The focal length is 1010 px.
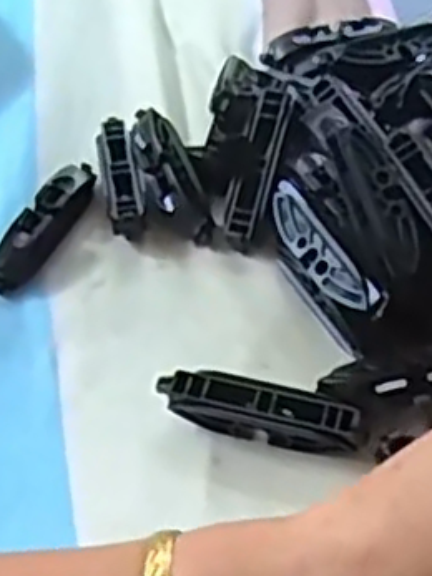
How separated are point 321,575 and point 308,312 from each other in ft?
0.586

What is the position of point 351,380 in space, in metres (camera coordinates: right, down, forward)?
(0.053, 0.036, 0.403)

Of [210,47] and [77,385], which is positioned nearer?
[77,385]

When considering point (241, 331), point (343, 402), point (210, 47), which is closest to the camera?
point (343, 402)

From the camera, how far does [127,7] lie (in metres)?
0.607

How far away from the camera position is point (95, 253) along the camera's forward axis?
18.89 inches

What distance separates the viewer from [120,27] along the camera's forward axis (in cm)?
59.3

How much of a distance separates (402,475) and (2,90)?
363mm

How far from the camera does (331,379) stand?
0.404 metres

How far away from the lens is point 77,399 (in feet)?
1.389

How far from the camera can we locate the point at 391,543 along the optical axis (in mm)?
278

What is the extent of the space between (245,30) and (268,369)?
24.7 centimetres

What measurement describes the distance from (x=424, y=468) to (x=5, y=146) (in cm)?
31.8

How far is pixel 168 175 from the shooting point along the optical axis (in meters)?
0.478

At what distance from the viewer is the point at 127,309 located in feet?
1.490

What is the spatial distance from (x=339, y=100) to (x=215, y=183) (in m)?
0.073

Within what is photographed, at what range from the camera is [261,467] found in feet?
1.300

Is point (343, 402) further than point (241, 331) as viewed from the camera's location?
No

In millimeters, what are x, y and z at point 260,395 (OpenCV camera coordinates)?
(17, 42, 398)

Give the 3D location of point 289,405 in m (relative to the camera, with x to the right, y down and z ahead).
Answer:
(0.029, 0.046, 0.398)

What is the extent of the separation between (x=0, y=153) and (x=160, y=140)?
0.304 feet

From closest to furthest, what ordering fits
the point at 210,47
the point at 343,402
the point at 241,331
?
the point at 343,402, the point at 241,331, the point at 210,47

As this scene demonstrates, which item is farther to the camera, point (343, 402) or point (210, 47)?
point (210, 47)
